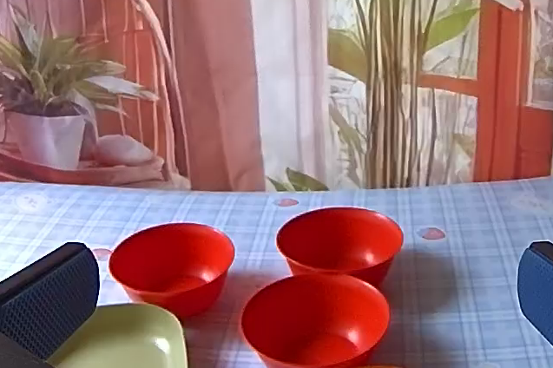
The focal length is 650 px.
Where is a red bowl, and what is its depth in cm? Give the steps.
Pixel: (312, 328)
Edges: (255, 351), (381, 294)
Apparent span = √((381 - 255)² + (351 - 294)²) = 138 px
Actual span ≈ 11.3 cm
Distance = focal length × actual span / apparent span = 650 × 11.3 / 138 = 53.2 cm
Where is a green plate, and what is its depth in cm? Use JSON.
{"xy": [128, 351], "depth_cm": 51.6}
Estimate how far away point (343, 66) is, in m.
0.836
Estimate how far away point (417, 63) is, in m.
0.815
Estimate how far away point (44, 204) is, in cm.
78.4
